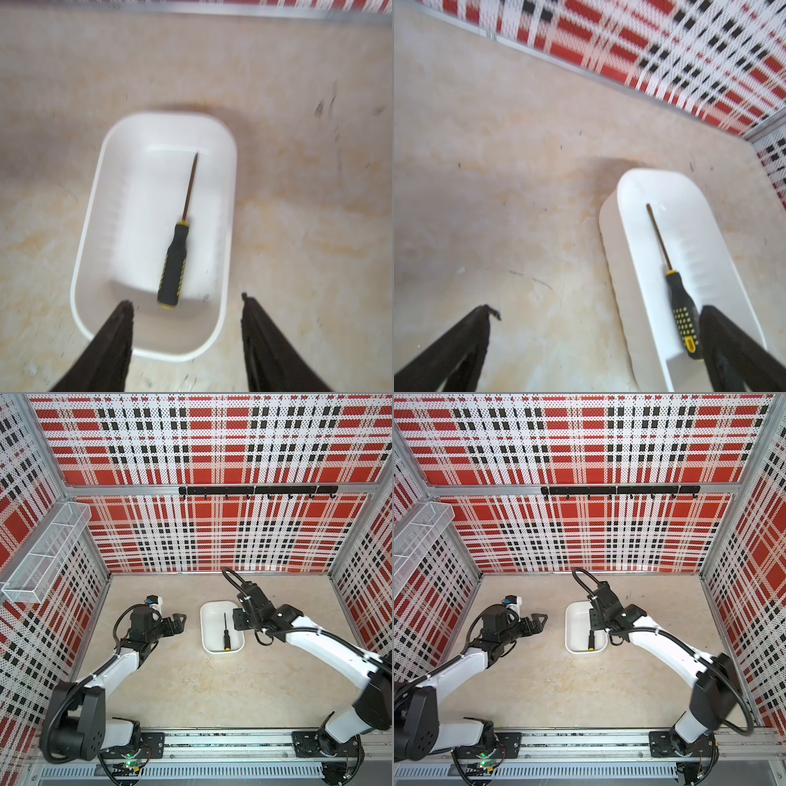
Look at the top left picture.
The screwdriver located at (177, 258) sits 174 millimeters from the gripper's fingertips.
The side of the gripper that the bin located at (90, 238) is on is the left.
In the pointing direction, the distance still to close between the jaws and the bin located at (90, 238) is 144 millimeters.
